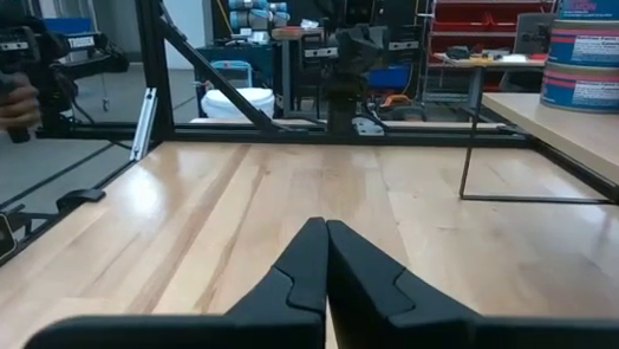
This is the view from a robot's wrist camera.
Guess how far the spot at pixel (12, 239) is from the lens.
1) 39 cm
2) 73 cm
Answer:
1
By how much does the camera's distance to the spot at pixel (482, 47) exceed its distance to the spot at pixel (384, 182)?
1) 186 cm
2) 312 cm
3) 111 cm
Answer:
2
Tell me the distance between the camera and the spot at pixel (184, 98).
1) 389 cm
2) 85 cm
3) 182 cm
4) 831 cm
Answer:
1
